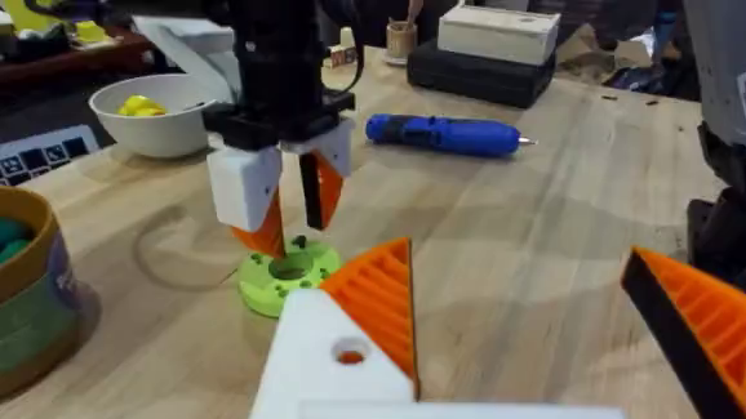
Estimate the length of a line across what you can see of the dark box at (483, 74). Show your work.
Actual size ≈ 24.8 cm
Edges: (407, 65), (547, 83)
Apparent size = √((547 − 407)² + (83 − 65)²) = 141 px
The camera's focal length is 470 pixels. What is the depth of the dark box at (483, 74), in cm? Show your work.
Distance from the camera = focal length × actual size ÷ apparent size = 470 × 24.8 ÷ 141 = 82.7 cm
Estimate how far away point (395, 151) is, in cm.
64.0
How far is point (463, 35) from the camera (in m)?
0.818
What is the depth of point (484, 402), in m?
0.331
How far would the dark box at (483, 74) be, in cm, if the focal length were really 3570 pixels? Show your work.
Distance from the camera = focal length × actual size ÷ apparent size = 3570 × 24.8 ÷ 141 = 627.9 cm
